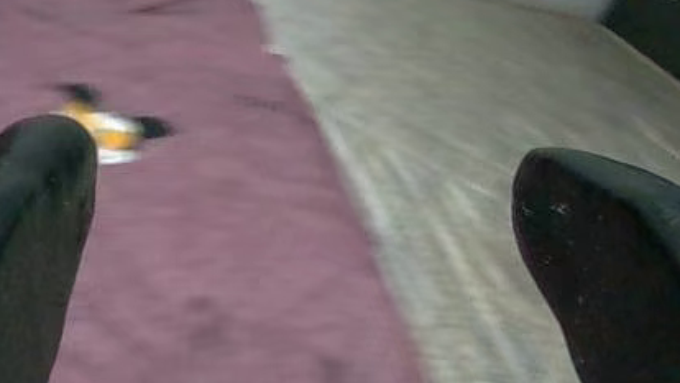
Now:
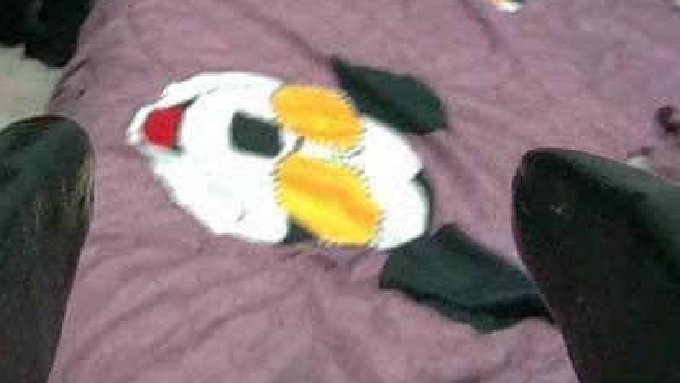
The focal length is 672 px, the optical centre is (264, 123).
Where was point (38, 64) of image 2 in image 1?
out of view
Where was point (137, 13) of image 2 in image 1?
out of view
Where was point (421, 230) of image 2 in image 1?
out of view
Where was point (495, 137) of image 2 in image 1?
hidden
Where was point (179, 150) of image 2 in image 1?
out of view
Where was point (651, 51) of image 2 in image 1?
[261, 187]
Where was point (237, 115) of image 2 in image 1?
out of view
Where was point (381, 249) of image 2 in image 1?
out of view
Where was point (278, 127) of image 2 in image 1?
out of view
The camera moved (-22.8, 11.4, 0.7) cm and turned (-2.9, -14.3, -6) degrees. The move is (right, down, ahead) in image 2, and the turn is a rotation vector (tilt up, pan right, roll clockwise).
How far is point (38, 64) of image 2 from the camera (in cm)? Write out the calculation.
In image 1: out of view, so can't triangulate
Estimated depth: about 112.2 cm
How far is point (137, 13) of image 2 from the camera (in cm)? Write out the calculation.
In image 1: out of view, so can't triangulate
Estimated depth: about 53.6 cm
